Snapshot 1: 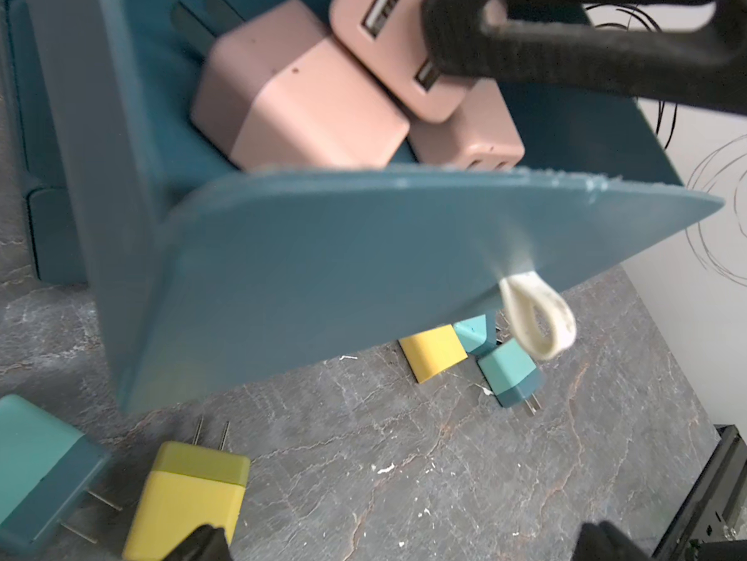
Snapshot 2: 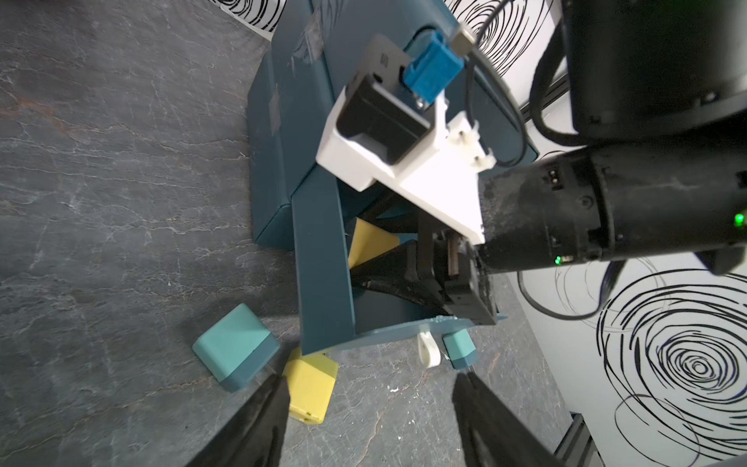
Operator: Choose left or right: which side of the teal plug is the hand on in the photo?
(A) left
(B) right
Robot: B
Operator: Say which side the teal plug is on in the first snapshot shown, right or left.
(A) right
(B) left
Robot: A
